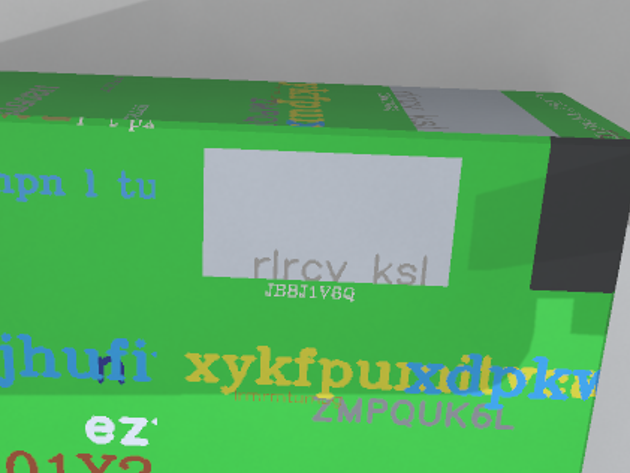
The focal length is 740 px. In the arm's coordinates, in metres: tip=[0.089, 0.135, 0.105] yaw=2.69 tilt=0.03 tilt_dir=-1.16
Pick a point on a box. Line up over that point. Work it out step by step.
Box: pixel (222, 286)
Where the gripper would land: (352, 327)
Gap right in the picture ≈ -0.018 m
Gap up in the picture ≈ 0.007 m
Picture right, in the arm's axes = (cos(yaw), sin(yaw)) = (cos(2.69), sin(2.69)) = (-0.900, 0.436)
Picture up, in the arm's axes = (-sin(yaw), cos(yaw)) = (-0.436, -0.900)
Move = gap right × picture right + gap up × picture up = -0.018 × (-0.900, 0.436) + 0.007 × (-0.436, -0.900) = (0.013, -0.014) m
Goal = tip + move = (0.089, 0.135) + (0.013, -0.014) = (0.102, 0.121) m
Length of the move = √(0.013² + (-0.014)²) = 0.019 m
Lined up before the move (within 0.02 m)? 0.019 < 0.02, so yes
